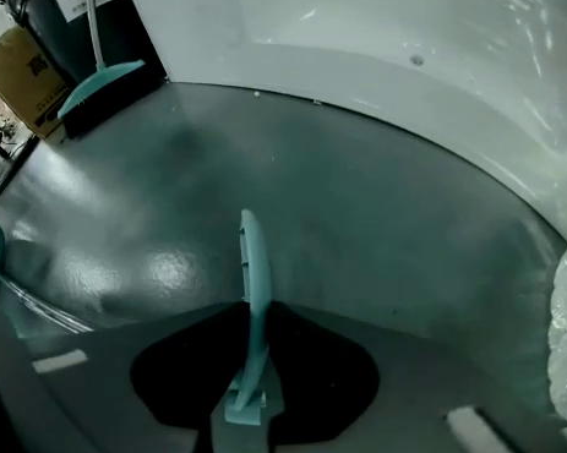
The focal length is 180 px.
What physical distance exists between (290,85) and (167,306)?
337 millimetres

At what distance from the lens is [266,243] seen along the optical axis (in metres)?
0.158

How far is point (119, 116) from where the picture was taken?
0.952ft

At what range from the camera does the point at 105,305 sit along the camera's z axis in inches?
5.13

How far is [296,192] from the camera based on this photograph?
179 millimetres

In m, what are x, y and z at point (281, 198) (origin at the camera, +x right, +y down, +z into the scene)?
(-0.002, -0.027, 0.176)

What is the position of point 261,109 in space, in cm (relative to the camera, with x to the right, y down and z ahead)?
(-3.0, -17.6, 24.6)

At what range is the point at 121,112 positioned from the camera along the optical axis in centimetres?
30.1

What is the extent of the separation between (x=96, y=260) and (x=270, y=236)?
209mm

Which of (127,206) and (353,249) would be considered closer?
(353,249)

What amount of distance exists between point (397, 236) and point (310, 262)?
83 millimetres

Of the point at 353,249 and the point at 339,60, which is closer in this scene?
the point at 353,249

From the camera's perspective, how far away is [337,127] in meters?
0.219

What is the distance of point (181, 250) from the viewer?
0.158 metres

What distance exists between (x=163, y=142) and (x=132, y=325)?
0.248 metres

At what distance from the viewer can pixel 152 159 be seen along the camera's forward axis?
21.4cm

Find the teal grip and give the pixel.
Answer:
(251, 276)

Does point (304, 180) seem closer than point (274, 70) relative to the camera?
Yes
